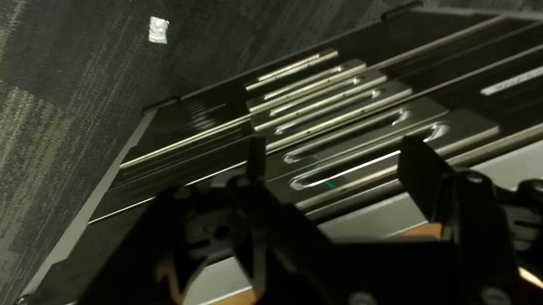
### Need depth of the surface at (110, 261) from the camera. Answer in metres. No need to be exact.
Estimated at 0.09 m.

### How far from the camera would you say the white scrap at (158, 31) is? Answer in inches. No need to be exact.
It's roughly 43 in from the lens.

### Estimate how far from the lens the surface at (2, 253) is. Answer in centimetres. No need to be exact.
Estimated at 129 cm.

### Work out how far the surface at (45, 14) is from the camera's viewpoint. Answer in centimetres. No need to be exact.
That's 105 cm.

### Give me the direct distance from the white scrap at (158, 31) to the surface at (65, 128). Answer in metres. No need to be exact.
Looks like 0.44 m.

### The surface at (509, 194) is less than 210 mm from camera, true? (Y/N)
Y.

